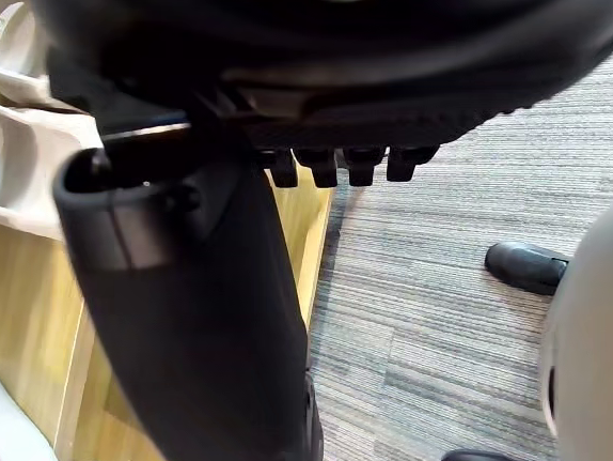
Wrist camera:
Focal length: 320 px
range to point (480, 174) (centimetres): 53
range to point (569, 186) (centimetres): 47
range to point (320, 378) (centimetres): 63
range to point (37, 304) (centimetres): 28
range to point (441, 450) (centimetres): 50
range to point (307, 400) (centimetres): 7
